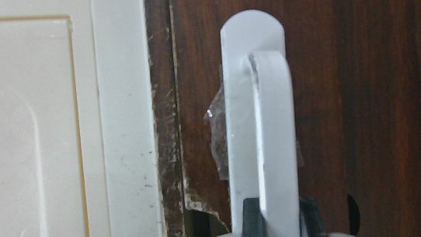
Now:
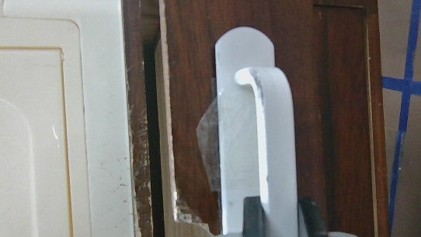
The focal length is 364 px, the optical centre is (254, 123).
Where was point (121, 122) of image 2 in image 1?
[144, 107]
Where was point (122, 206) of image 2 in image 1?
[148, 212]
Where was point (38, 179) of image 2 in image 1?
[47, 179]
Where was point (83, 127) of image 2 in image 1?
[98, 113]
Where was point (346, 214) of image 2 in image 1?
out of view
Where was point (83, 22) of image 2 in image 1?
out of view
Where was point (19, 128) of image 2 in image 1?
[22, 117]
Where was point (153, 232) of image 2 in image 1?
out of view
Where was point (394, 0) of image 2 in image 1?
out of view
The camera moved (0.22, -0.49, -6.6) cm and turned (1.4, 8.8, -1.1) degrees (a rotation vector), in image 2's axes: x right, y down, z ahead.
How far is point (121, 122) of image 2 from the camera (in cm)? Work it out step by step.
Match in image 1: (144, 107)
Lens distortion: small
With the camera's turn undone = (144, 107) rotated by (-1.4, -8.8, 1.1) degrees = (80, 112)
Shift in x = 80 - 121 = -41 px
Pixels from centre = 80 - 254 = -174 px
Depth = (focal length * move right - pixels from centre * move ahead) / shift = (364 * 0.22 - (-174) * (-6.6)) / (-41) = (80.08 - 1148.4) / (-41) = -1068.32 / (-41) = 26.1 cm
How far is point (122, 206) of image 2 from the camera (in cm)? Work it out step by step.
Match in image 1: (148, 212)
Lens distortion: small
With the camera's turn undone = (148, 212) rotated by (-1.4, -8.8, 1.1) degrees = (81, 224)
Shift in x = 81 - 122 = -41 px
Pixels from centre = 81 - 254 = -173 px
Depth = (focal length * move right - pixels from centre * move ahead) / shift = (364 * 0.22 - (-173) * (-6.6)) / (-41) = (80.08 - 1141.8) / (-41) = -1061.72 / (-41) = 25.9 cm
